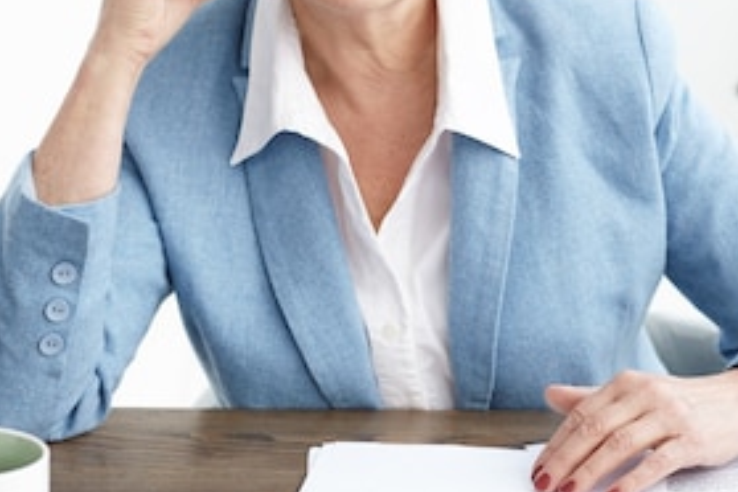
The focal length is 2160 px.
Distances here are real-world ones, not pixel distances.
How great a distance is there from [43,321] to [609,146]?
1.82 feet

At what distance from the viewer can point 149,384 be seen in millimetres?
4008

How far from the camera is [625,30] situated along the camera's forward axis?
80.4 inches

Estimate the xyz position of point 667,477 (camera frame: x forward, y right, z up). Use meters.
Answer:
(1.67, 0.23, -0.18)

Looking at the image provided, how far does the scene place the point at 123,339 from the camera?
1.92m

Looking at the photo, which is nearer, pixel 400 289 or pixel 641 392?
pixel 641 392

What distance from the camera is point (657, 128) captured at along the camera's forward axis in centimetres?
202

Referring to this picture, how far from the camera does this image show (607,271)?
1994 millimetres

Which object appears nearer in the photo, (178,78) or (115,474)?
(115,474)

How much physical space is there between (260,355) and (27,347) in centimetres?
24

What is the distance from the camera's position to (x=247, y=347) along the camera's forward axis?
1.95 metres

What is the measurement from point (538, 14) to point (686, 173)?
0.21 meters

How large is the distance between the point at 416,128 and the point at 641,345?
320 mm

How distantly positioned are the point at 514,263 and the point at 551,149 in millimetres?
111

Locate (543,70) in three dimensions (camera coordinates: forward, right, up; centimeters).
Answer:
(202, 16, 17)

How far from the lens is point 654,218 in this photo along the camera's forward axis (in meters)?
2.00

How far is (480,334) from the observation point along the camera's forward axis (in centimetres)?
196

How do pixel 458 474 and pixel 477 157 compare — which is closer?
pixel 458 474

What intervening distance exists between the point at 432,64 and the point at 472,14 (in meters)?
0.06

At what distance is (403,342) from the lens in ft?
6.50

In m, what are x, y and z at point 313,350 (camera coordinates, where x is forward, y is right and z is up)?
(1.93, -0.05, -0.09)
